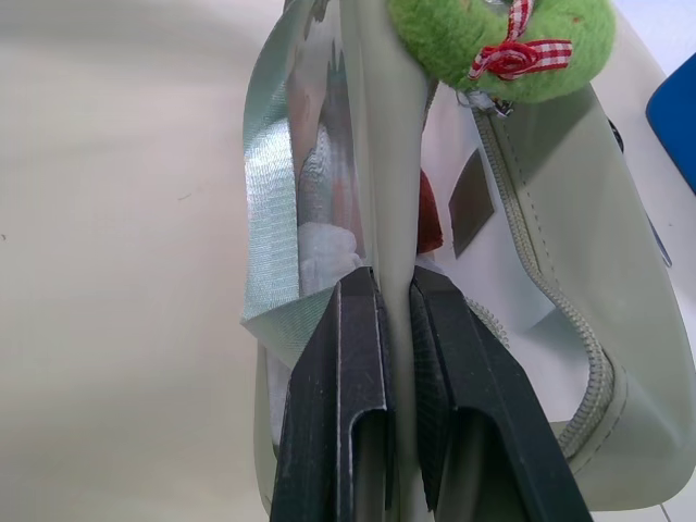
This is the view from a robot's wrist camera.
Operator: In the actual world, pixel (622, 426) is how far from the red checked bow near (501, 49)? (Unit: mm)
Robot: I'd say 83 millimetres.
Operator: For pixel (296, 404) and the red checked bow near (501, 49), whose distance to the camera is larger?
Robot: The red checked bow near (501, 49) is further away.
Operator: Pixel (580, 454) to pixel (469, 90), how far? (Unit: mm)
Robot: 85 millimetres
Operator: Please tell me the depth of pixel (635, 127) as seen from the camera. (Unit: mm)
Robot: Maybe 479 millimetres.
Operator: Tell me the distance between the camera and pixel (641, 275). (Unit: mm)
Robot: Maybe 113 millimetres.
Operator: Work out how far pixel (467, 334) is from the camera's viewpoint. (Unit: mm)
Robot: Looks like 67 millimetres.
Operator: Which is nearer to the camera, would you say: pixel (469, 90) or pixel (580, 454)?
Robot: pixel (580, 454)
Operator: the depth at pixel (622, 426)? (Unit: mm)
Robot: Approximately 83 millimetres.
